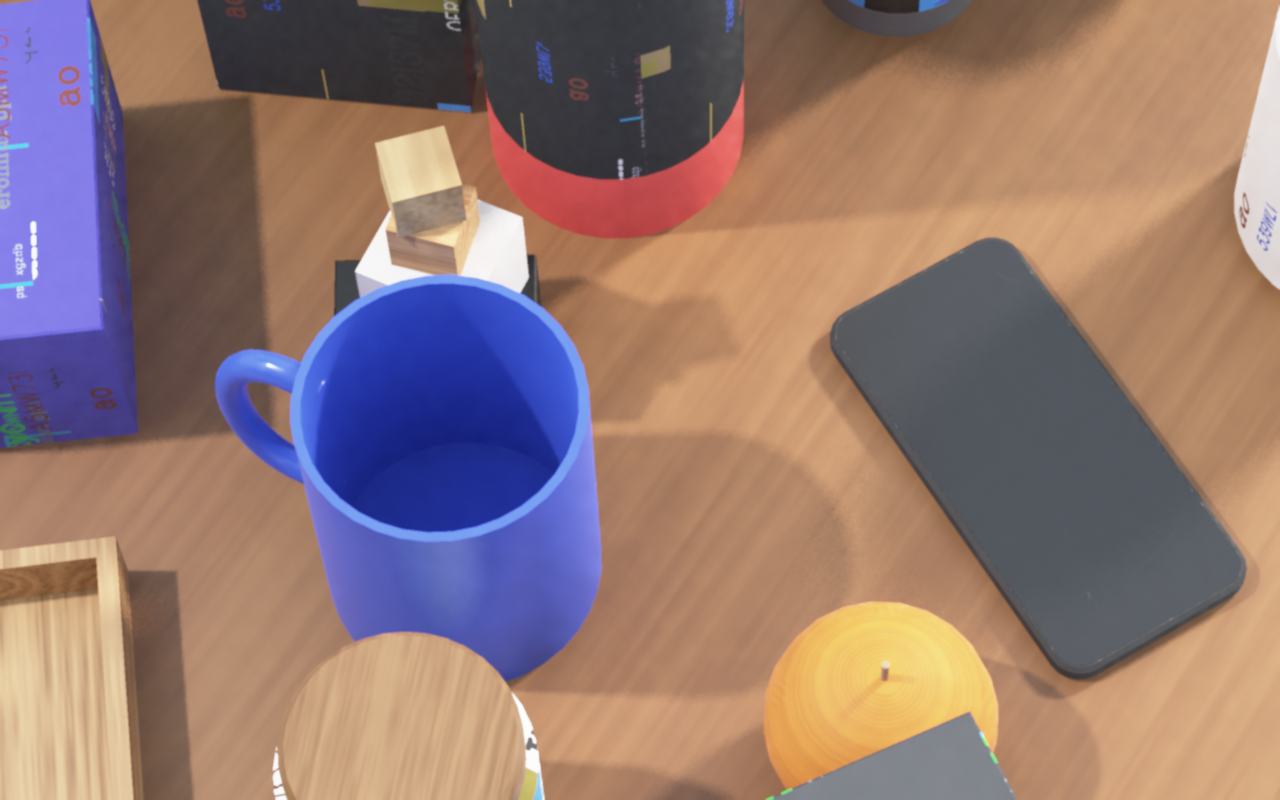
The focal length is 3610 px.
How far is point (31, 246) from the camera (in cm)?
115.2
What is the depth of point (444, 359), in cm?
114.3
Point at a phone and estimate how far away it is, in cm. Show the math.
Position in the image: (1037, 458)
Edge pixels: (912, 275), (1164, 635)
Size in the image = √((1164 - 912)² + (635 - 275)²) = 439 px
Physical size ≈ 15.2 cm
Depth = focal length · physical size / size in the image = 3610 · 15.2 / 439 = 125.0 cm
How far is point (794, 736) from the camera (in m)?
1.094
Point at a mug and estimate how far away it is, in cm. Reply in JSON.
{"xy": [441, 454], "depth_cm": 119.5}
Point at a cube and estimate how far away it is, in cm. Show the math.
Position in the image: (421, 181)
Edge pixels: (409, 134), (433, 228)
Size in the image = √((433 - 409)² + (228 - 134)²) = 97 px
Physical size ≈ 3.0 cm
Depth = focal length · physical size / size in the image = 3610 · 3.0 / 97 = 111.6 cm
